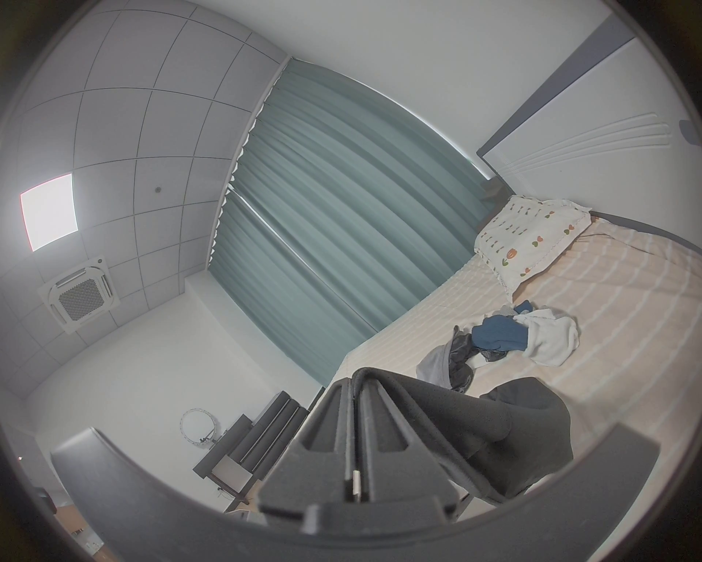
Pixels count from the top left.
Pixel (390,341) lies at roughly 49.5 in from the camera.
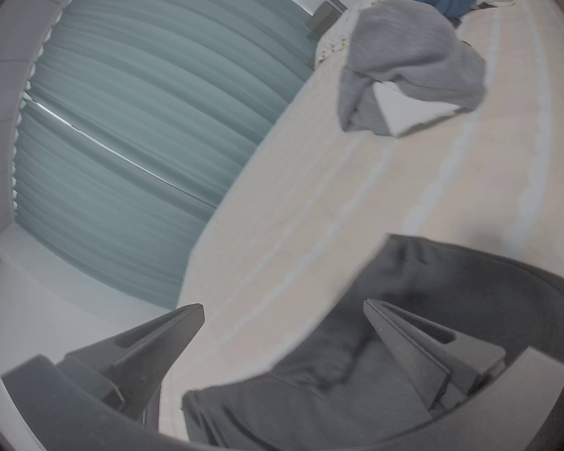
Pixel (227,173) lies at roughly 49.2 in from the camera.
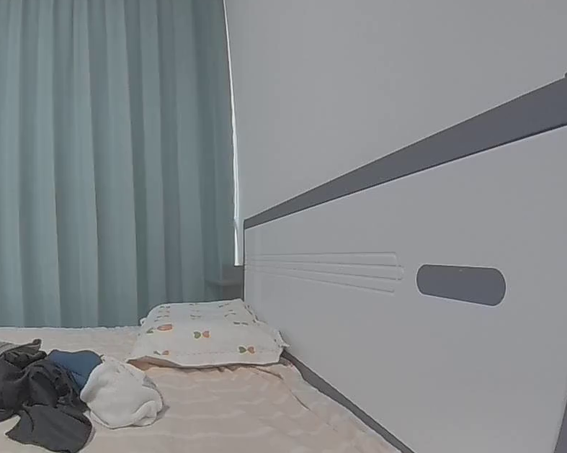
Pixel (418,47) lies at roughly 21.3 in from the camera.
